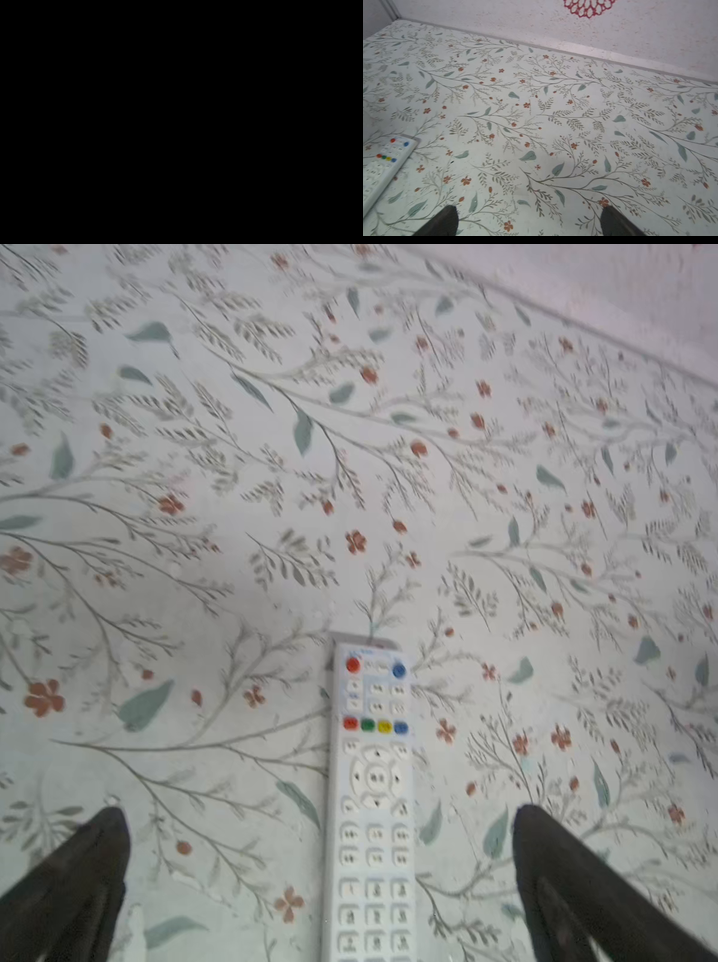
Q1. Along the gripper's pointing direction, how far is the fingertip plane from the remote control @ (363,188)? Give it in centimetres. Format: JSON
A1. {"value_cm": 12.0}

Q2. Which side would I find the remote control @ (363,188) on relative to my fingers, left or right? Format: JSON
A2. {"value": "left"}

